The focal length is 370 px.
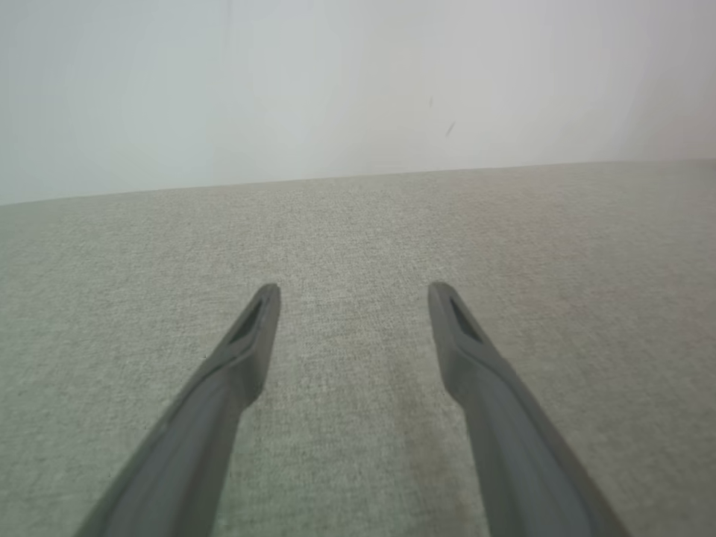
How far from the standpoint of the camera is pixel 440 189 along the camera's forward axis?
11.62 inches

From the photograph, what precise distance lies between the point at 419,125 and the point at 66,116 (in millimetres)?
425

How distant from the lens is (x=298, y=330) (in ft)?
0.495

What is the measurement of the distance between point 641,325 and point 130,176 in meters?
0.520

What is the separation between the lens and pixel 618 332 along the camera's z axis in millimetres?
155

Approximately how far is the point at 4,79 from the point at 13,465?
0.464 meters

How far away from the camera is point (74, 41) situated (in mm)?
367

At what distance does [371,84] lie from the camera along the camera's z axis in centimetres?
45.5

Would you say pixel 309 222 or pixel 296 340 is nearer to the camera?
pixel 296 340

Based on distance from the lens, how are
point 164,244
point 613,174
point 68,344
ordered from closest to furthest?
point 68,344, point 164,244, point 613,174

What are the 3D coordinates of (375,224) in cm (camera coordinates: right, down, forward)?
(1.2, -2.8, 23.5)

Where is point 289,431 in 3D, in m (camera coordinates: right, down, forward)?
(-0.022, 0.053, 0.115)

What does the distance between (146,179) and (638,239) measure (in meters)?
0.506

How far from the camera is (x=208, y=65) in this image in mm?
407

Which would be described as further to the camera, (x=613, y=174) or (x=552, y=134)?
(x=552, y=134)

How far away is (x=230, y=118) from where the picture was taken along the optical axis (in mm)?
441

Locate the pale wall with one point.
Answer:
[319, 90]

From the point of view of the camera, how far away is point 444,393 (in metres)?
0.128
